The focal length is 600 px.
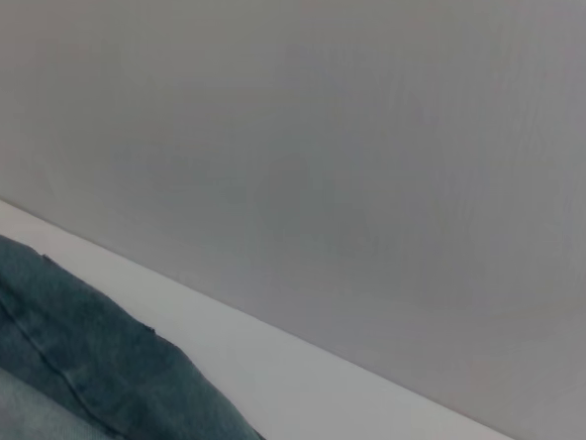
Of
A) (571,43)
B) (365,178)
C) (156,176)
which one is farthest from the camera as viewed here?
(156,176)

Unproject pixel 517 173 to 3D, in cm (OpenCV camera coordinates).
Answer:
(11.1, -2.3, 29.7)

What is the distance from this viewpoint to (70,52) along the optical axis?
0.461 metres

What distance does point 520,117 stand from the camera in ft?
0.941

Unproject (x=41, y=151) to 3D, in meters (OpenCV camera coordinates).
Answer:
(-0.218, -0.060, 0.530)

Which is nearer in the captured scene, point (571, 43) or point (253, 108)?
point (571, 43)

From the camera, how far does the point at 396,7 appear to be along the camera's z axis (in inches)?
11.94

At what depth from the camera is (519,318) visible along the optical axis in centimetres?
32.4

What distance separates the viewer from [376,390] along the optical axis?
38.2cm

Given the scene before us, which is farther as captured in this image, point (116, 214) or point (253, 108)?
point (116, 214)

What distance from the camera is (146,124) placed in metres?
0.440

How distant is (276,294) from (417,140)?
161 mm

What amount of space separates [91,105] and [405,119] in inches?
10.37

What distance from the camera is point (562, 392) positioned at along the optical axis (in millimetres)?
325

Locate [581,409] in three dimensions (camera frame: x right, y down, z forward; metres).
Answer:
(0.155, 0.102, 0.322)

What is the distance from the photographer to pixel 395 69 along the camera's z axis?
315mm

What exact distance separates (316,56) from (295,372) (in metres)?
0.199

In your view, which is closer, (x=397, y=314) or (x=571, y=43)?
(x=571, y=43)

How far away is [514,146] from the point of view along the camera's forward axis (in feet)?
0.962

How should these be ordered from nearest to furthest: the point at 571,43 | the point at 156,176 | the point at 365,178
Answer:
the point at 571,43 → the point at 365,178 → the point at 156,176

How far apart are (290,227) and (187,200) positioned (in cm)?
9.2

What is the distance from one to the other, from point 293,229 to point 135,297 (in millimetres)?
146

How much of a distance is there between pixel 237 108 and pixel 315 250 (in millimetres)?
104
